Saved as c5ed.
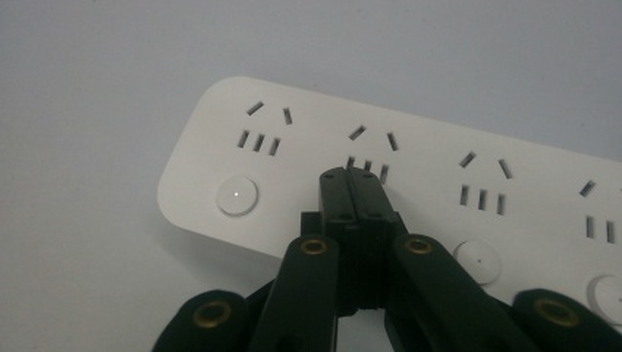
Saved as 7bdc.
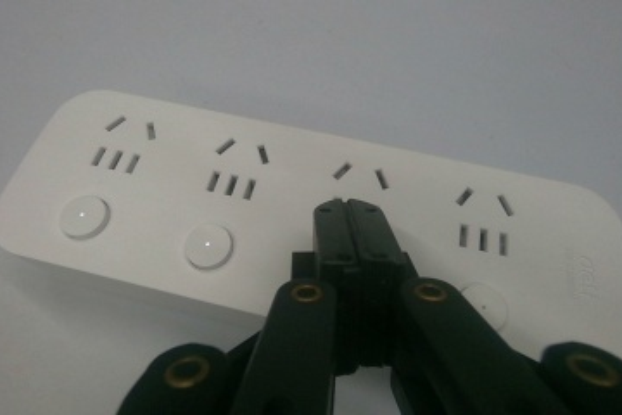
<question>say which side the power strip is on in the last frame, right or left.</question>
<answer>left</answer>
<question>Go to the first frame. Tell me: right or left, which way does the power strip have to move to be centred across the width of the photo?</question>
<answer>left</answer>
